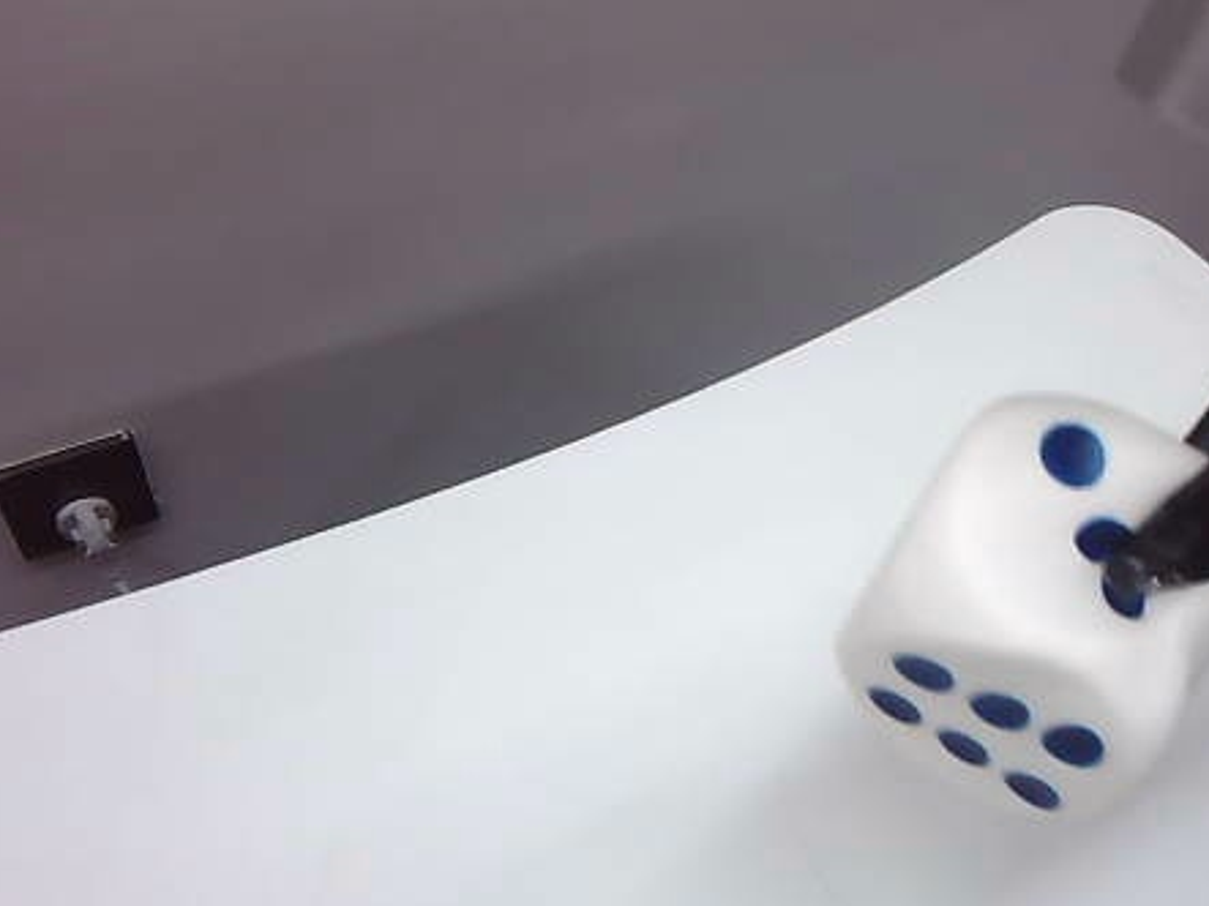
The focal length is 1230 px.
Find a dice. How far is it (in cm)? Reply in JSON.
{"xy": [1024, 631], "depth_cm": 27.2}
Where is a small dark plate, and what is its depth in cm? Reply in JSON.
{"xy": [72, 489], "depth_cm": 79.3}
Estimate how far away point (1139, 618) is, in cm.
27.7
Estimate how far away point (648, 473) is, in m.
0.497
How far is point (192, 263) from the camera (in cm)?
72.9
